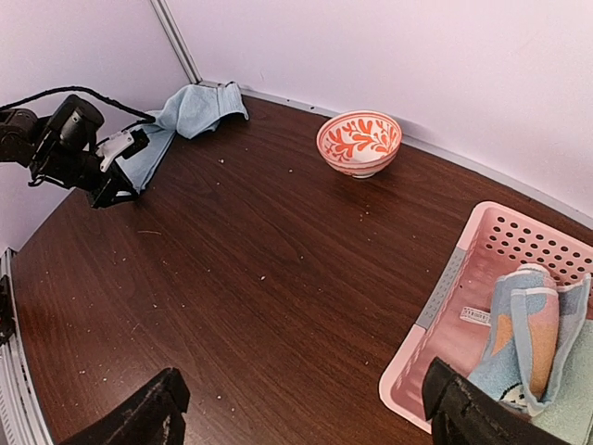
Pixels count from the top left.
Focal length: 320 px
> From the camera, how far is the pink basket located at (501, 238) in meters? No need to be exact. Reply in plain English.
Relative to the camera, the pink basket sits at a depth of 0.28 m.
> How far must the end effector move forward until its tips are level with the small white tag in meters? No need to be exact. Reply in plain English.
Depth-wise, along the approach, the small white tag lies in front of the fingers by 0.15 m.
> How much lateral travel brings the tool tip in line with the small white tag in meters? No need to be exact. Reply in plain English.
The side-to-side move that centers the gripper on the small white tag is 0.17 m to the right.
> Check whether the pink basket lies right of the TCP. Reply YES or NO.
YES
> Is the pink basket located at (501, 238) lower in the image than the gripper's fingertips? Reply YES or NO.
NO.
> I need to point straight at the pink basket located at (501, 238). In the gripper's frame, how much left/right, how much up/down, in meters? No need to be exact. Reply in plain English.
Aligning the claw with the pink basket located at (501, 238) in the end effector's frame takes 0.21 m to the right and 0.04 m down.
